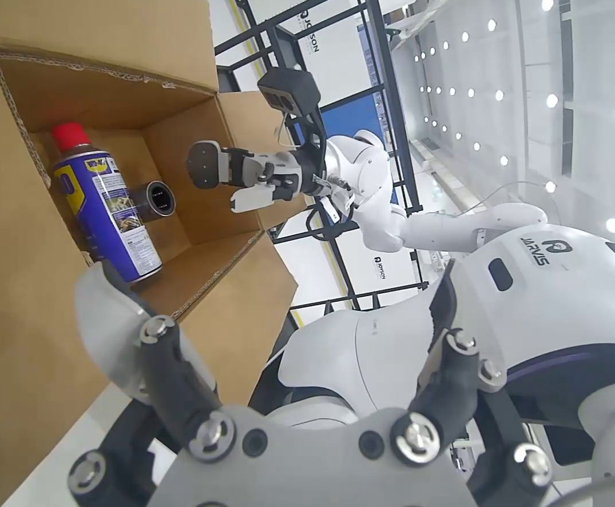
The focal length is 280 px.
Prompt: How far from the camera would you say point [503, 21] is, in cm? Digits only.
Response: 388.4

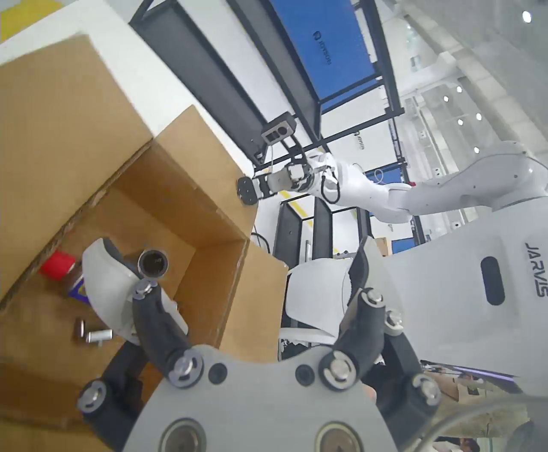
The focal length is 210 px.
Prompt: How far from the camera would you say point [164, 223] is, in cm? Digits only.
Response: 41.2

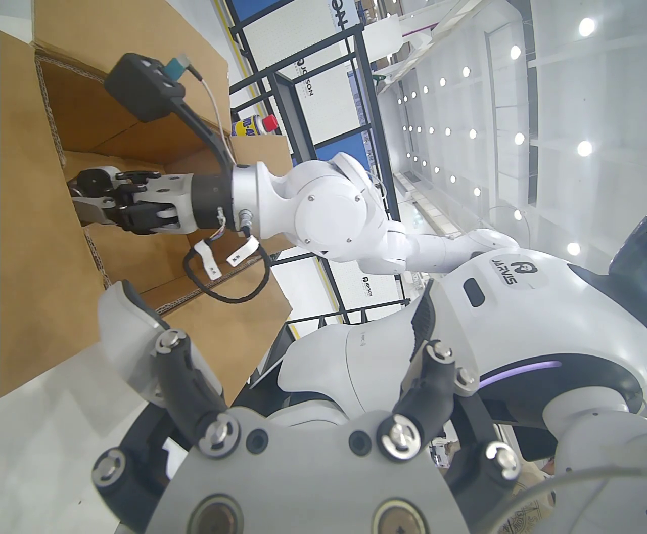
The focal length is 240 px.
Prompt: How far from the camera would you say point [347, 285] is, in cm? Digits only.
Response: 373.6

